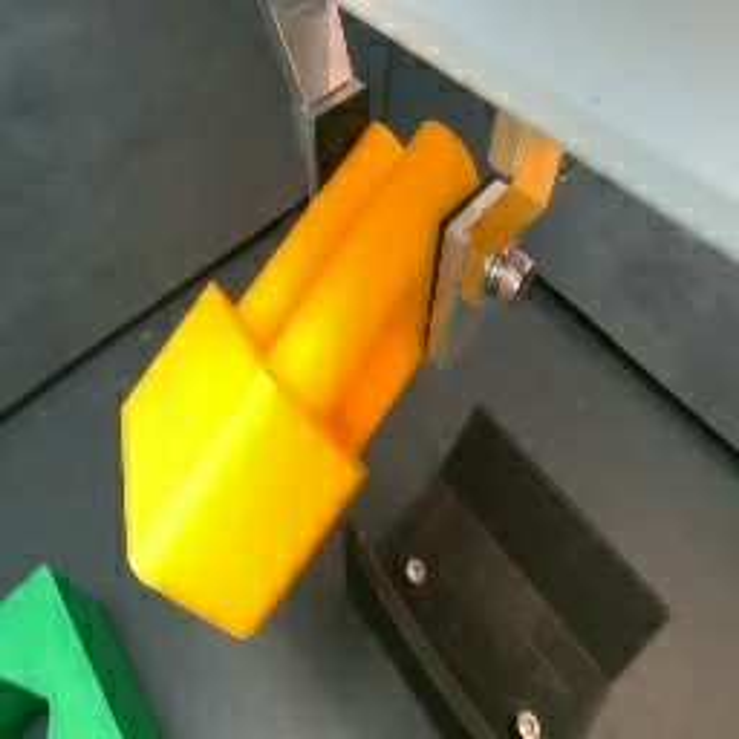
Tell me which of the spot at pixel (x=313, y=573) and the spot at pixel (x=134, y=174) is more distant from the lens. spot at pixel (x=134, y=174)
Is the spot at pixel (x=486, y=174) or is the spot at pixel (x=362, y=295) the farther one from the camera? spot at pixel (x=486, y=174)
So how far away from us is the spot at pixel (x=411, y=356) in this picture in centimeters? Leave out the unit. 14.2
